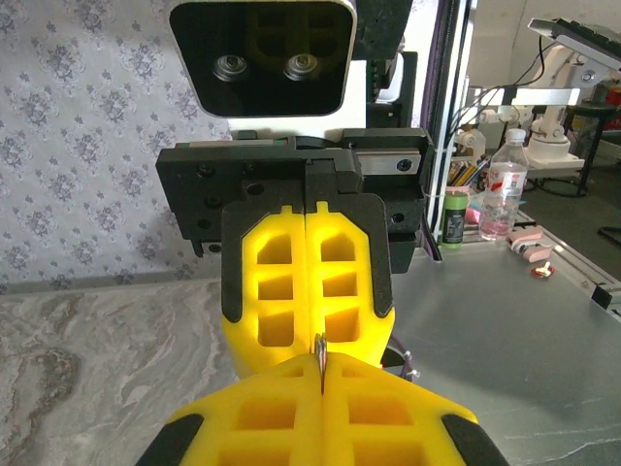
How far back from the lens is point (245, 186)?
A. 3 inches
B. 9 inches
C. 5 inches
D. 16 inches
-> C
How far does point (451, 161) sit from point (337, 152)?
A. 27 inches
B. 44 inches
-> A
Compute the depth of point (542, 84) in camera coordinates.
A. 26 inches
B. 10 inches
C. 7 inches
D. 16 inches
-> A
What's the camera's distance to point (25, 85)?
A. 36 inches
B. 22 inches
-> B
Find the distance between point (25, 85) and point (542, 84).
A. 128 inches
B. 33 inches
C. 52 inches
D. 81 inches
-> B
